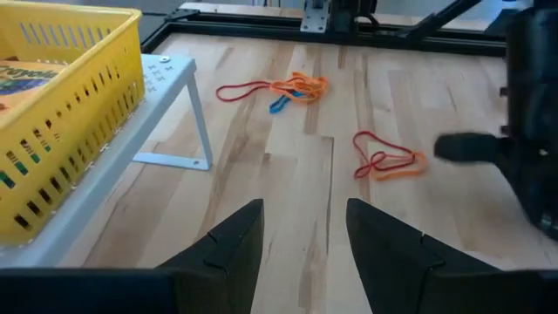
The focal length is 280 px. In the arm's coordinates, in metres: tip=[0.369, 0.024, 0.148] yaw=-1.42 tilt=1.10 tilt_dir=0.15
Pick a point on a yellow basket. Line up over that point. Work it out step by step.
Yellow basket: pixel (58, 127)
Spot straight below the gripper: below the image
Offset right in the image ≈ -0.114 m
Offset up in the image ≈ 0.037 m
Image right, in the arm's axes = (cos(yaw), sin(yaw)) = (cos(-1.42), sin(-1.42)) = (0.150, -0.989)
Image up, in the arm's axes = (-sin(yaw), cos(yaw)) = (0.989, 0.150)
Move = offset right × image right + offset up × image up = -0.114 × (0.150, -0.989) + 0.037 × (0.989, 0.150) = (0.019, 0.118) m
Goal = tip + move = (0.369, 0.024) + (0.019, 0.118) = (0.388, 0.142) m
Length of the move = √(0.019² + 0.118²) = 0.120 m
Already lined up (within 0.02 m)? 0.120 ≥ 0.02, so no
